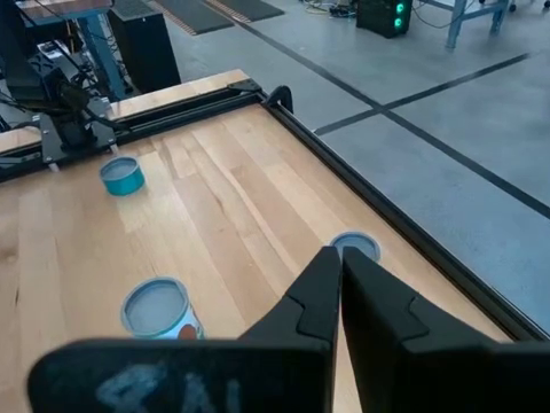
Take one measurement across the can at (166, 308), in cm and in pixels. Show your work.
True size ≈ 6.8 cm
Opposite edges: (122, 308), (191, 308)
Apparent size = 191 - 122 = 69 px
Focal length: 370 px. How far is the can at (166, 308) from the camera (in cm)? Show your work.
Distance = focal length · true size / apparent size = 370 · 6.8 / 69 = 36.5 cm
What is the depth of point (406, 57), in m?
3.136
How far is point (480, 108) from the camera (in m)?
2.484
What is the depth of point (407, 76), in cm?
288.3
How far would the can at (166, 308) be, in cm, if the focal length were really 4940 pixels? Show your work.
Distance = focal length · true size / apparent size = 4940 · 6.8 / 69 = 486.8 cm
